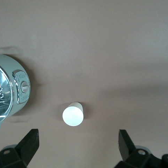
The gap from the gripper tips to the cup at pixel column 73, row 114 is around 332 millimeters.
